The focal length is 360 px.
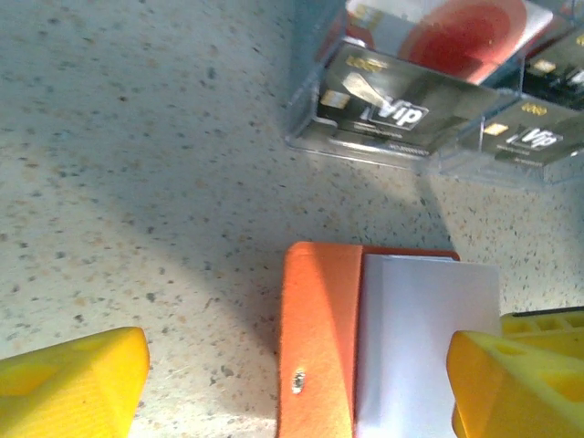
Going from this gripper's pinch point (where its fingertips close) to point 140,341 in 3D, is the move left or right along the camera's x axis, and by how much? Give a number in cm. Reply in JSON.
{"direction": "left", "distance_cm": 4.0}

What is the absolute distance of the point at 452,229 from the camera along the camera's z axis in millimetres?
218

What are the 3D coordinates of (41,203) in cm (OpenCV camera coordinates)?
(-9.9, -0.6, 13.9)

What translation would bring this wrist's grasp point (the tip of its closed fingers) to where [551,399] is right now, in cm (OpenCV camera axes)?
(4.2, -0.4, -3.4)

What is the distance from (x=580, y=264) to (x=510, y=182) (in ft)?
0.310

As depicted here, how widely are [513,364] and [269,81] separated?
15.5 centimetres

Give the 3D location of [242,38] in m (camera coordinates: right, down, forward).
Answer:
(-0.024, -0.088, 0.172)

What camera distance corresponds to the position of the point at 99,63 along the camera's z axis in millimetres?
148

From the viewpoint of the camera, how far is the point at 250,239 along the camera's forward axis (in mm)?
170

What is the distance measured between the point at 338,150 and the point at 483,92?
0.237ft

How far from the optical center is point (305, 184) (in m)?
0.182

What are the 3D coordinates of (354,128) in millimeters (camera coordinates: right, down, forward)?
(31, -45, 176)

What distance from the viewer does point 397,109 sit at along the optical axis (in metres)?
0.168

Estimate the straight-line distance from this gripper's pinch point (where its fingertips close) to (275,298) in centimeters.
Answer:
8.1

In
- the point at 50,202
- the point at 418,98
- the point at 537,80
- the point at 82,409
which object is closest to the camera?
the point at 82,409

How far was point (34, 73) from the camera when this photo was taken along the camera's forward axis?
5.49 inches

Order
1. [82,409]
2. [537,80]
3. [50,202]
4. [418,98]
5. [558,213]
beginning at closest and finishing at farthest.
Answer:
[82,409]
[50,202]
[418,98]
[537,80]
[558,213]

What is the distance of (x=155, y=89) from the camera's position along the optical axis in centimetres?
15.6

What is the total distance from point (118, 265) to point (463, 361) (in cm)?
13.1

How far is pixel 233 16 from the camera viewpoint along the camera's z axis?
6.73 inches

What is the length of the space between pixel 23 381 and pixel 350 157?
0.163 meters

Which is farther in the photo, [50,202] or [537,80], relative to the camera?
[537,80]

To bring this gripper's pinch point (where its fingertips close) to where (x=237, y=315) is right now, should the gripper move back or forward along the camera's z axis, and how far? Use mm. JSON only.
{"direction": "forward", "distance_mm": 73}

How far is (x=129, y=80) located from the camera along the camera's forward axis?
0.153 meters

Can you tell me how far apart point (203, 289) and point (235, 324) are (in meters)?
0.022

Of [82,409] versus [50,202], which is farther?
[50,202]

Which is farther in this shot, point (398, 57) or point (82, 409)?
point (398, 57)
